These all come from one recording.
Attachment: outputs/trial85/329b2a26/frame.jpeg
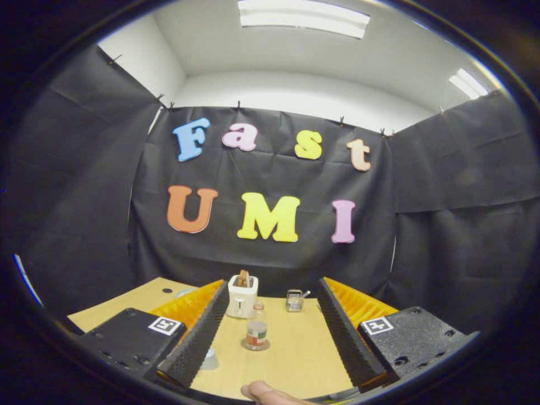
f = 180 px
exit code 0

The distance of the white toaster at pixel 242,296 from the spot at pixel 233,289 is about 5.0 centimetres.
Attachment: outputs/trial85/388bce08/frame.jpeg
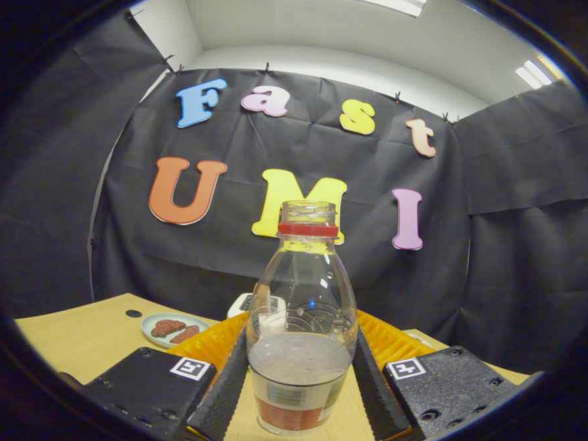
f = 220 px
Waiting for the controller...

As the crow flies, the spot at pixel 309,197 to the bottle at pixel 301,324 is 74.0 centimetres.
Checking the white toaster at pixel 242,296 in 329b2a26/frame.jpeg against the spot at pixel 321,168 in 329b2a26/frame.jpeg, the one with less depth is the white toaster at pixel 242,296 in 329b2a26/frame.jpeg.
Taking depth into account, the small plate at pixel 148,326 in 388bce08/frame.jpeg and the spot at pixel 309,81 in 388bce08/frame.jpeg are 138.5 centimetres apart.
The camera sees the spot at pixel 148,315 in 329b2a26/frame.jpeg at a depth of 6.1 centimetres.
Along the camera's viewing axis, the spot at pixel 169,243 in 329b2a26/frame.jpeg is 94.6 centimetres out.
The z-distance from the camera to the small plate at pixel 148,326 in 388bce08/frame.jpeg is 39.3 centimetres.
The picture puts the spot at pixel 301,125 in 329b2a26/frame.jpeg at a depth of 120.6 centimetres.
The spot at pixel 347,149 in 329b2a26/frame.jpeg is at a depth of 120.4 centimetres.
